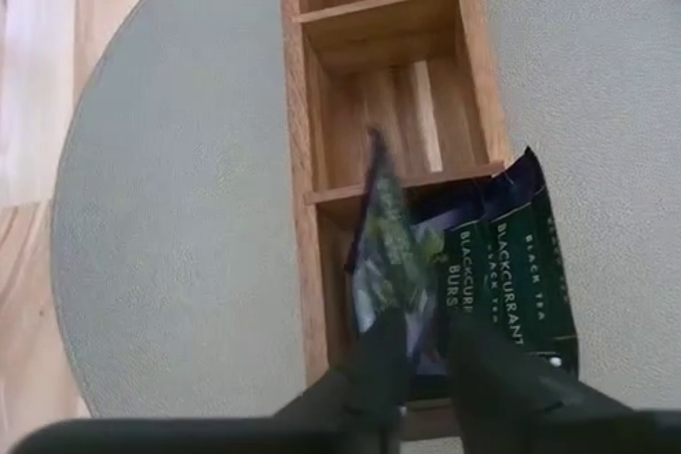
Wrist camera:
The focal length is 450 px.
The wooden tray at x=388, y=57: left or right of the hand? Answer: left
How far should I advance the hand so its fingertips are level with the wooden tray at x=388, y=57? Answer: approximately 12.3 cm
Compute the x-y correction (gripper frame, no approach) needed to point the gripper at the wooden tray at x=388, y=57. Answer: 1.0 cm left, 6.7 cm up
